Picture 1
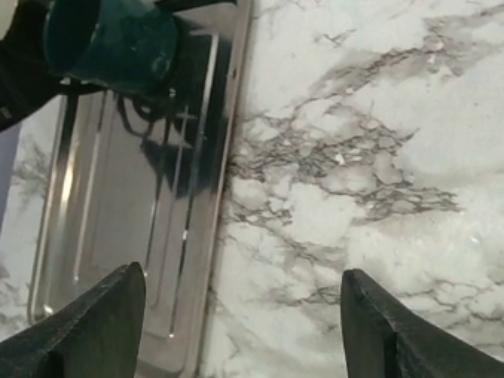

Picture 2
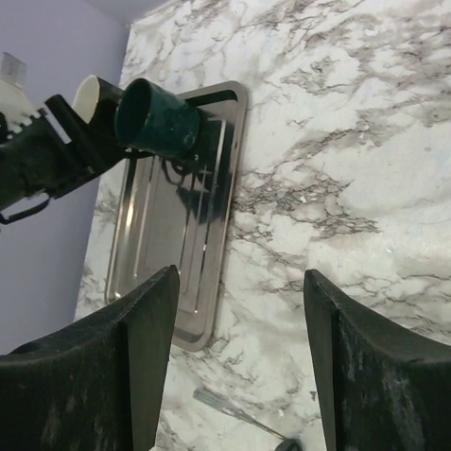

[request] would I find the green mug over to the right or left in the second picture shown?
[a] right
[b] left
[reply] b
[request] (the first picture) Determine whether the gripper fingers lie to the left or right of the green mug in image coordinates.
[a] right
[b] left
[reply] a
